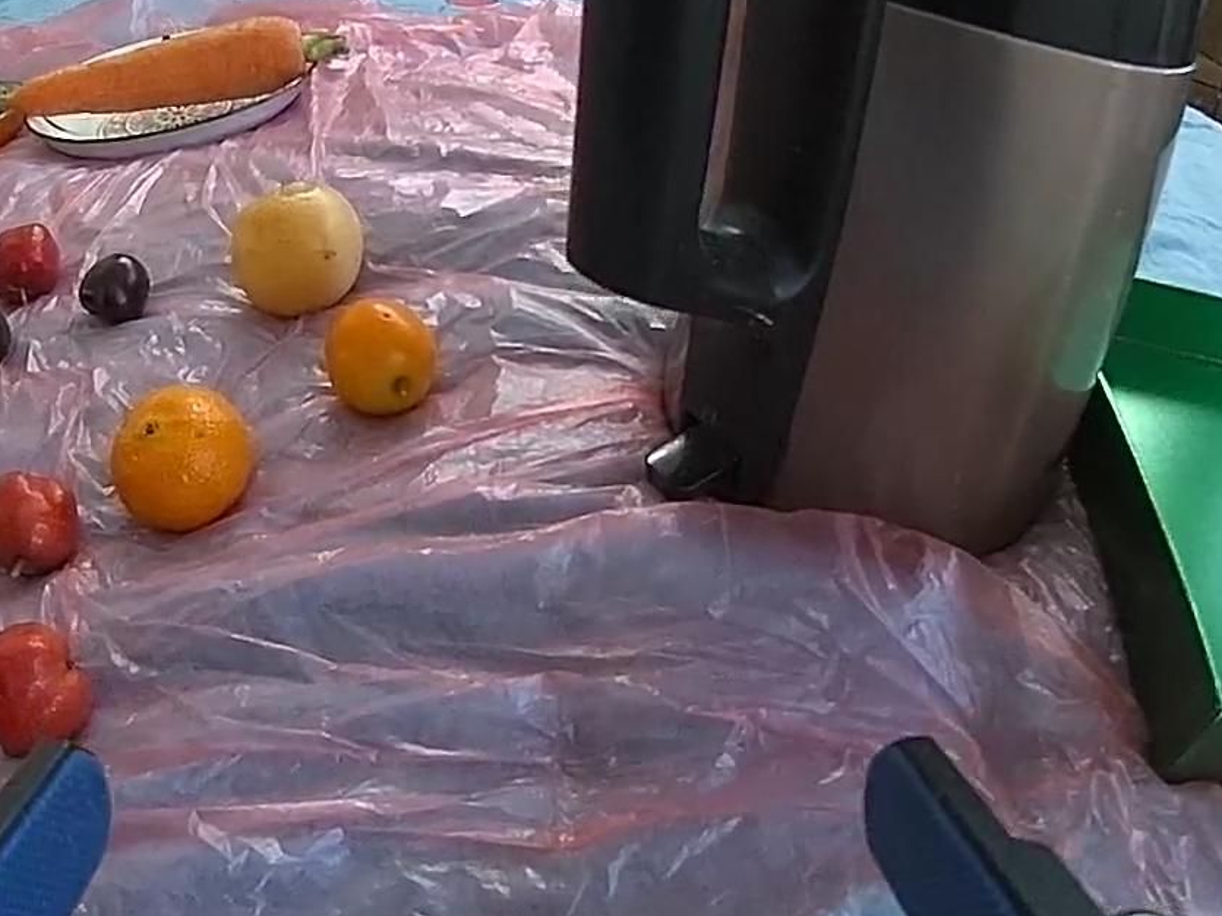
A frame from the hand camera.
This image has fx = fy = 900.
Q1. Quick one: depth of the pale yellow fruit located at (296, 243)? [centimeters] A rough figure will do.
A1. Around 32 cm.

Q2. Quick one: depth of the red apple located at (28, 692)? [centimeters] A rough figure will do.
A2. Around 20 cm.

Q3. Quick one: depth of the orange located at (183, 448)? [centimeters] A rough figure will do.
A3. Around 25 cm.

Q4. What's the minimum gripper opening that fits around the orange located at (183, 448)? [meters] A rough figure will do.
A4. I'd say 0.04 m.

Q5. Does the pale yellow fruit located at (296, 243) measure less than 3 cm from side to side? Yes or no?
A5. no

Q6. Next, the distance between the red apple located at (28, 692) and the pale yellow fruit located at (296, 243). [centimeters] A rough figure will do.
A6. The distance is about 19 cm.

